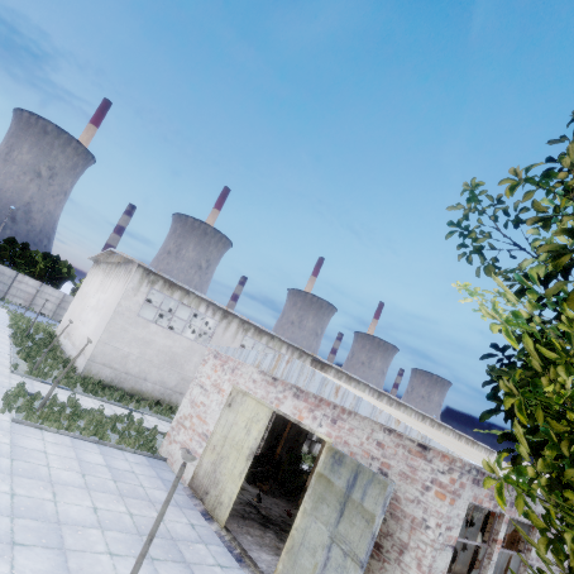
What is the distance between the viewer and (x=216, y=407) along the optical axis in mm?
15631

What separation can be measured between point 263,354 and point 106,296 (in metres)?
18.4

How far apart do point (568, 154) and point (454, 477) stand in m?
7.37

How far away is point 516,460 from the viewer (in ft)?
14.8

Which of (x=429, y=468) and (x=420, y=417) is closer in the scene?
(x=429, y=468)

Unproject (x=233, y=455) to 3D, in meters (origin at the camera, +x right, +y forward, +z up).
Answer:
(-1.84, 13.52, -5.76)

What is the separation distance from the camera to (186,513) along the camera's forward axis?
1245 centimetres

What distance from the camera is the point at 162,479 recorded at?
14353 millimetres

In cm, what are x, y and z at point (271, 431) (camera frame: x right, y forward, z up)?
(-83, 2042, -743)

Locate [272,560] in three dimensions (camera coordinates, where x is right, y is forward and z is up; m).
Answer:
(-0.44, 11.70, -8.09)

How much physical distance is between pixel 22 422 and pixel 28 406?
5.09ft

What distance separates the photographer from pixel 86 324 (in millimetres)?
29197

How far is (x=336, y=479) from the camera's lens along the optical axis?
985cm

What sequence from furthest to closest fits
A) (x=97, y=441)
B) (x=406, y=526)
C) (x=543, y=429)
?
(x=97, y=441) > (x=406, y=526) > (x=543, y=429)

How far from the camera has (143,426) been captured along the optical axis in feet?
62.2

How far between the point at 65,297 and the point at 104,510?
4895cm

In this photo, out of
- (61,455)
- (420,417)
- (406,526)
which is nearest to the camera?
(406,526)

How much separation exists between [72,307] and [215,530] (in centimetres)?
3051

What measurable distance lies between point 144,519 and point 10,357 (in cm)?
1600

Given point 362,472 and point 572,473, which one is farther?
point 362,472

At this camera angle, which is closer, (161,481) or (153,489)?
(153,489)

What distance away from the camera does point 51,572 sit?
7330 millimetres

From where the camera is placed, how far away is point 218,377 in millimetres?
16598
